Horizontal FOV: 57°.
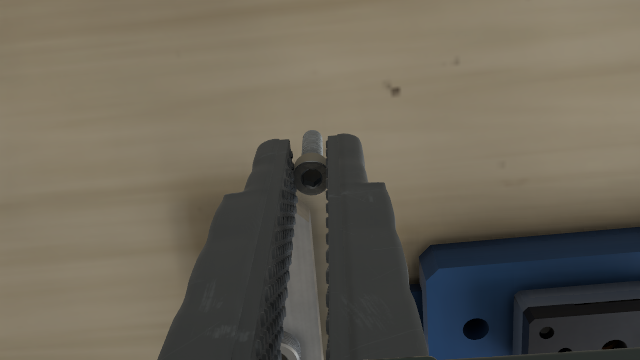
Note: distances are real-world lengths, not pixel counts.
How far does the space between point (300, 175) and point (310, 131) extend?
0.041 m

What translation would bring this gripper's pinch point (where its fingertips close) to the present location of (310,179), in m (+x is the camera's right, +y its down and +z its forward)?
(0.000, 0.004, 0.000)

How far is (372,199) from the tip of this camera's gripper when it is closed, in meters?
0.061

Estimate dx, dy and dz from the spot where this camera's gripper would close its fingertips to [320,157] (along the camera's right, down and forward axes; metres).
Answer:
(0.003, -0.004, -0.003)

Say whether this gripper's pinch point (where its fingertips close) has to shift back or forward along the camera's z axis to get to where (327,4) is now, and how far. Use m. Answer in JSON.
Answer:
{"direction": "forward", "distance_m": 0.118}

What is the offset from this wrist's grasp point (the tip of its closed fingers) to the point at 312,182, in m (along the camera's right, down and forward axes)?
(0.000, 0.005, 0.000)

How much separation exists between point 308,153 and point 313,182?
1.0 centimetres

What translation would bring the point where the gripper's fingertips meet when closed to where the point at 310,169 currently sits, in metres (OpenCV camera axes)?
(0.000, 0.000, -0.002)

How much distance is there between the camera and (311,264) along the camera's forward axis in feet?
1.193

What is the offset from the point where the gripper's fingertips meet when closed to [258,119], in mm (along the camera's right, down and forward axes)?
(-34, -32, 143)

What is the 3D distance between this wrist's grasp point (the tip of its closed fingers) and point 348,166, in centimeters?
3.7

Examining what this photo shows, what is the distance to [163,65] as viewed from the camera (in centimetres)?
34.0

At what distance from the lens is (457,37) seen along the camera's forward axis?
33.3cm

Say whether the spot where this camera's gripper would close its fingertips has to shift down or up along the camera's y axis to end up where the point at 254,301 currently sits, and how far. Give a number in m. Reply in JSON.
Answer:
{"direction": "down", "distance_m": 0.027}

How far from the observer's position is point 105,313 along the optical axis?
1.325 ft

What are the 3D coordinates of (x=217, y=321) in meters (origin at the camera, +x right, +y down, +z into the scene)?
(-0.019, 0.026, 0.107)

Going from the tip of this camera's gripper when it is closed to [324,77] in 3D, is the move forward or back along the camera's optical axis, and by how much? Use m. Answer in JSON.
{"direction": "forward", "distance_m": 0.134}

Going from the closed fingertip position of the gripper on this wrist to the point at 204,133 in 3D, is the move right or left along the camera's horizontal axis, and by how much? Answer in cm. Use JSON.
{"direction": "left", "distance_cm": 6.6}

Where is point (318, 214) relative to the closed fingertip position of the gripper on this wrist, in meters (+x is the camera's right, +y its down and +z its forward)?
(0.002, 0.026, 0.167)
